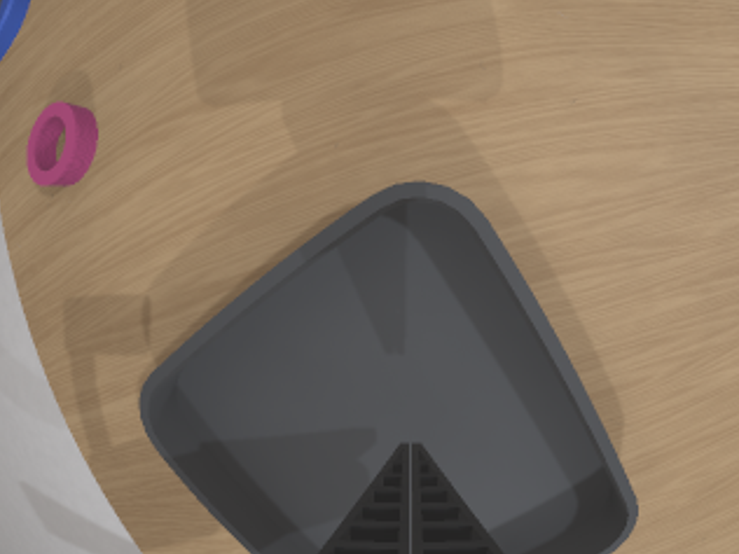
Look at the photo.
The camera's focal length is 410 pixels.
In 3D, how far are the fingertips from the tray near x=384, y=379 in centimetres?
~3.8 centimetres
Work out how far the roll of tape near x=47, y=143 is from the camera's viewpoint. In centimetres, please.
~15.8 centimetres
What is the forward (approach-axis) distance from the jaw tips to pixel x=660, y=552 in centimetres?
~2.3 centimetres
Tell me how to nudge the arm so it's aiming right at the roll of tape near x=47, y=143. In centimetres, please.
21.6 centimetres to the left, then 15.9 centimetres up
Move the end effector until it points at pixel x=553, y=456 — how far in each direction, sideways and vertical in centimetres?
7.4 centimetres to the right, then 2.3 centimetres down
From the wrist camera's point of view, how high or low is pixel x=660, y=552 relative to the gripper's aim in centimetres?
11.4 centimetres down
Depth reading at pixel x=553, y=456 in centimetres?
~19.9 centimetres
